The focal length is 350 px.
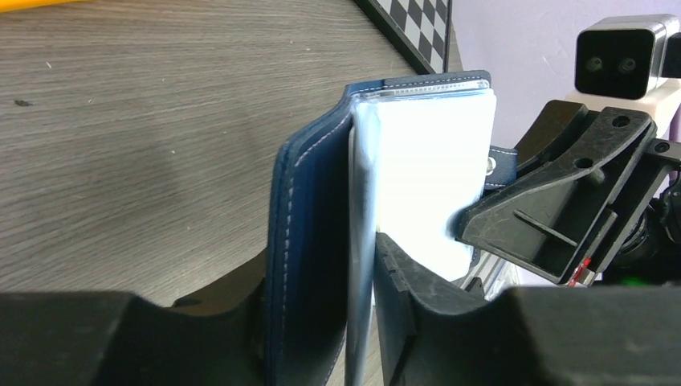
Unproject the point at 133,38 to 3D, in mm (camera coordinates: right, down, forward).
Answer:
(-135, -102, 224)

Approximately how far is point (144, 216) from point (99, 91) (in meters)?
0.080

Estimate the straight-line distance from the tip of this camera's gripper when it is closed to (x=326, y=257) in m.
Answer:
0.042

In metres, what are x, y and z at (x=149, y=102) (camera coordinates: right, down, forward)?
(-0.126, -0.060, 0.228)

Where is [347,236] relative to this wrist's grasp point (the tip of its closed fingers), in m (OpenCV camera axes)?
(0.006, -0.003, -0.029)

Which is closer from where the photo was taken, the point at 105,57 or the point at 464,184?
the point at 464,184

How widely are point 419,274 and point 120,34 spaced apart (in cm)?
23.9

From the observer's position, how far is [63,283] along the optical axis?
0.606 ft

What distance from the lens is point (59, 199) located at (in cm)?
18.7

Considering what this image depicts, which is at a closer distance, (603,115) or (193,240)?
(603,115)

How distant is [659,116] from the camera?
0.193 meters

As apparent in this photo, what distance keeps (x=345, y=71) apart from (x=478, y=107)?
0.882 ft

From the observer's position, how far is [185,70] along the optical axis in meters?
0.249

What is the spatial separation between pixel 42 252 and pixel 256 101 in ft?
0.583

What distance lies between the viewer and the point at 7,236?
6.72 inches

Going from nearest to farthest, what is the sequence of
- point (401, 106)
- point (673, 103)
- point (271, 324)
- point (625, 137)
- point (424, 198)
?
point (271, 324) < point (401, 106) < point (424, 198) < point (625, 137) < point (673, 103)

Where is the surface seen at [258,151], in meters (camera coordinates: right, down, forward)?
(-0.068, -0.035, 0.289)

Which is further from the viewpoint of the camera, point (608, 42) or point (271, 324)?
point (608, 42)

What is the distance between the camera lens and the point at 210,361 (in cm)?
5.6

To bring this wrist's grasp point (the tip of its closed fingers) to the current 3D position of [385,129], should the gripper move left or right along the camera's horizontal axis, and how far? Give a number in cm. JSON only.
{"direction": "right", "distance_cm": 2.0}

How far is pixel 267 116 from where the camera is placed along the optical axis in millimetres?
299

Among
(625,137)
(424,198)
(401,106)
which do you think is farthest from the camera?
(625,137)

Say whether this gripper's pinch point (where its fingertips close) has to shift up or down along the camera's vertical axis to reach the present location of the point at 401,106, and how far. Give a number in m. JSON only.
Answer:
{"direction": "up", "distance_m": 0.051}

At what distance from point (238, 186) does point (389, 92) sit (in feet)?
0.567

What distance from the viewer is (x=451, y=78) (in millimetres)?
146

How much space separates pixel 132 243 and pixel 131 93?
95 mm

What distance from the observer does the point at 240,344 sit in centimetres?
6.3
